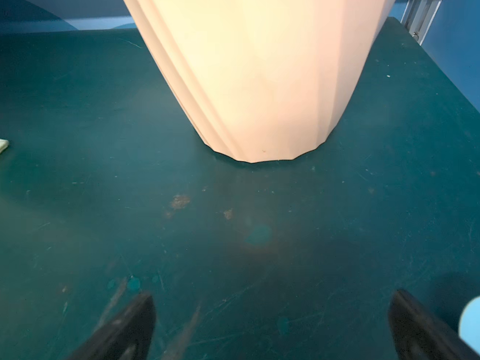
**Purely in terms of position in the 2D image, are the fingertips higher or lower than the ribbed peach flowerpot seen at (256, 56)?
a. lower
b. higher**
a. lower

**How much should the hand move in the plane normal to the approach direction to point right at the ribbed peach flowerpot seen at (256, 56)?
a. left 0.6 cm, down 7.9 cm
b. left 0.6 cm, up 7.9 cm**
b. left 0.6 cm, up 7.9 cm

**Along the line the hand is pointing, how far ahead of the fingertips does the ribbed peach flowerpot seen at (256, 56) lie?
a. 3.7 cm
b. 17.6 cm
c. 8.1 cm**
c. 8.1 cm

